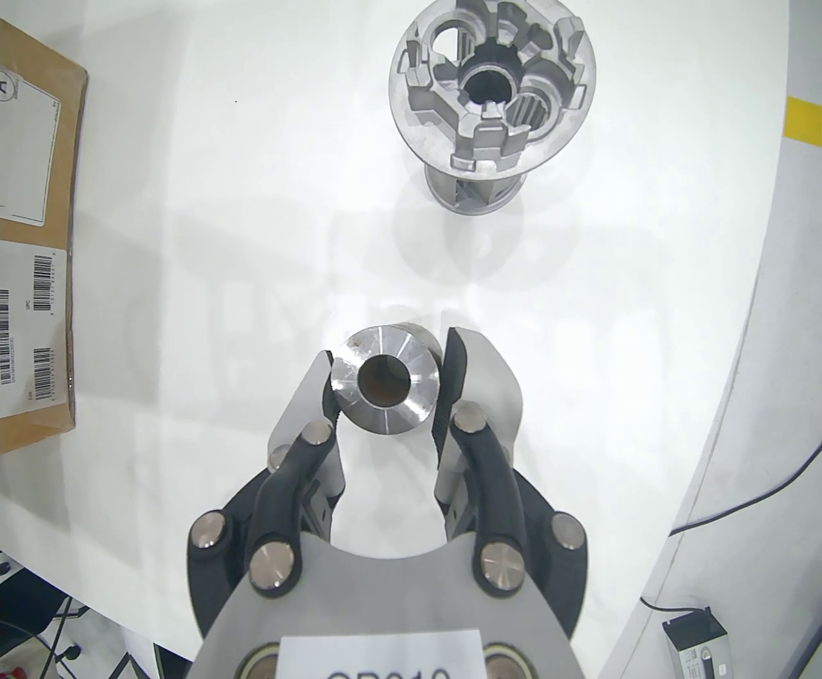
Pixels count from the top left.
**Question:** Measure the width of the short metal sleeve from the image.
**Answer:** roughly 37 millimetres

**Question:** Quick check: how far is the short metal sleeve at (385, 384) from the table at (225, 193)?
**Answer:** roughly 135 millimetres

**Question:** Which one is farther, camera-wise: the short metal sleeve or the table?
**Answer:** the table

